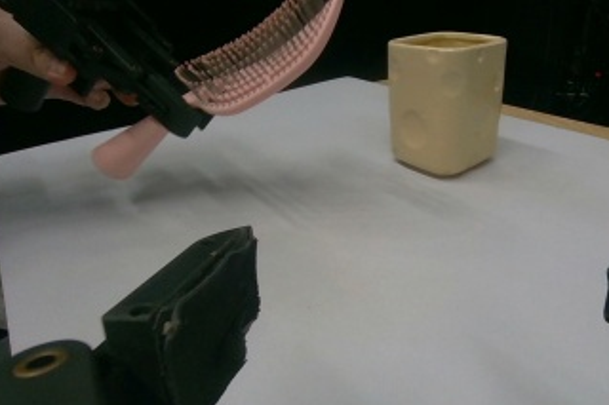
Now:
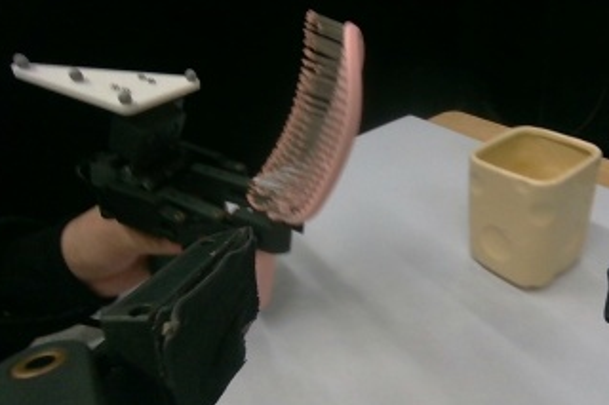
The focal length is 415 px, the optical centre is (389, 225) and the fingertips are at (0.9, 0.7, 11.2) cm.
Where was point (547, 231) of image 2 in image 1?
[458, 102]
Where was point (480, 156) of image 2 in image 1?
[397, 42]
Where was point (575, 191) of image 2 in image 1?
[482, 66]
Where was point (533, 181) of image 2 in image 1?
[442, 49]
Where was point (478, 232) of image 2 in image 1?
[397, 124]
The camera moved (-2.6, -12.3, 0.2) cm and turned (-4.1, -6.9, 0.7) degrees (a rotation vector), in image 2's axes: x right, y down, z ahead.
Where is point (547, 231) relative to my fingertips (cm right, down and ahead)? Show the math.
In image 1: (458, 102)
Lens distortion: small
With the camera's turn undone = (458, 102) rotated by (4.1, 6.9, -0.7) degrees = (511, 64)
Disparity in y = 64 - 231 = -167 px
Pixels from centre = 64 - 225 = -161 px
Depth = (focal length * move down - pixels from centre * move ahead) / disparity = (415 * (-12.3) - (-161) * 0.2) / (-167) = (-5104.5 - (-32.2)) / (-167) = -5072.3 / (-167) = 30.4 cm
Right of the camera = (x - centre x) * depth / focal length = (547 - 389) * 30.4 / 415 = 11.6 cm
Down from the camera = (y - centre y) * depth / focal length = (231 - 225) * 30.4 / 415 = 0.4 cm
From the fingertips = (right, down, depth) - fingertips = (11.6, 0.4, 30.4) - (0.9, 0.7, 11.2) = (10.7, -0.3, 19.2) cm
Is that point where the fingertips would close? no
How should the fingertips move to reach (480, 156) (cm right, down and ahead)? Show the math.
In image 1: (397, 42)
Lens distortion: small
With the camera's turn undone = (397, 42) rotated by (4.1, 6.9, -0.7) degrees = (446, 3)
Disparity in y = 3 - 156 = -153 px
Pixels from centre = 3 - 225 = -222 px
Depth = (focal length * move down - pixels from centre * move ahead) / disparity = (415 * (-12.3) - (-222) * 0.2) / (-153) = (-5104.5 - (-44.4)) / (-153) = -5060.1 / (-153) = 33.1 cm
Right of the camera = (x - centre x) * depth / focal length = (480 - 389) * 33.1 / 415 = 7.3 cm
Down from the camera = (y - centre y) * depth / focal length = (156 - 225) * 33.1 / 415 = -5.5 cm
From the fingertips = (right, down, depth) - fingertips = (7.3, -5.5, 33.1) - (0.9, 0.7, 11.2) = (6.4, -6.2, 21.9) cm
Is that point where the fingertips would close? no
